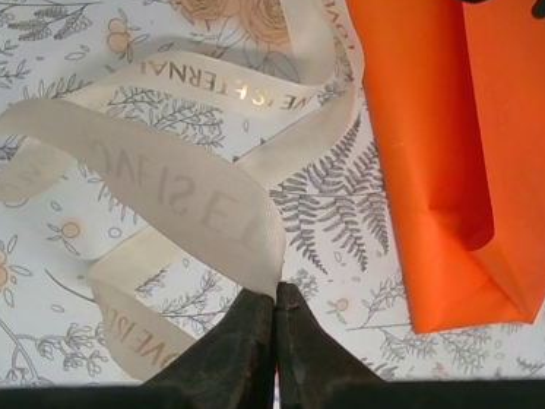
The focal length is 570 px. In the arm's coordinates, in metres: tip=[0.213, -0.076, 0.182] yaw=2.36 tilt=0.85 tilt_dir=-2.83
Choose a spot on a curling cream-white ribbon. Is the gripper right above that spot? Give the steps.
Curling cream-white ribbon: pixel (208, 208)
Spot straight below the gripper: (126, 211)
Error right in the picture ≈ -0.012 m (measured in the arm's xy plane; from this camera angle, the point appears right of the landing spot)
Error up in the picture ≈ 0.021 m
Picture right, in the arm's axes = (cos(yaw), sin(yaw)) = (cos(2.36), sin(2.36)) = (-0.710, 0.704)
Picture up, in the arm's axes = (-sin(yaw), cos(yaw)) = (-0.704, -0.710)
Move = error right × picture right + error up × picture up = -0.012 × (-0.710, 0.704) + 0.021 × (-0.704, -0.710) = (-0.006, -0.023) m
Target = tip + move = (0.213, -0.076) + (-0.006, -0.023) = (0.207, -0.099) m
Length of the move = √((-0.006)² + (-0.023)²) = 0.024 m
Lined up (within 0.02 m)? 0.024 ≥ 0.02, so no
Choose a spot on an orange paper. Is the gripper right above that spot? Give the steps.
Orange paper: pixel (490, 114)
Spot straight below the gripper: (126, 211)
Error right in the picture ≈ 0.217 m
Error up in the picture ≈ 0.052 m
Picture right, in the arm's axes = (cos(yaw), sin(yaw)) = (cos(2.36), sin(2.36)) = (-0.710, 0.704)
Picture up, in the arm's axes = (-sin(yaw), cos(yaw)) = (-0.704, -0.710)
Move = error right × picture right + error up × picture up = 0.217 × (-0.710, 0.704) + 0.052 × (-0.704, -0.710) = (-0.191, 0.116) m
Target = tip + move = (0.213, -0.076) + (-0.191, 0.116) = (0.022, 0.040) m
Length of the move = √((-0.191)² + 0.116²) = 0.223 m
Lined up (within 0.02 m)? 0.223 ≥ 0.02, so no
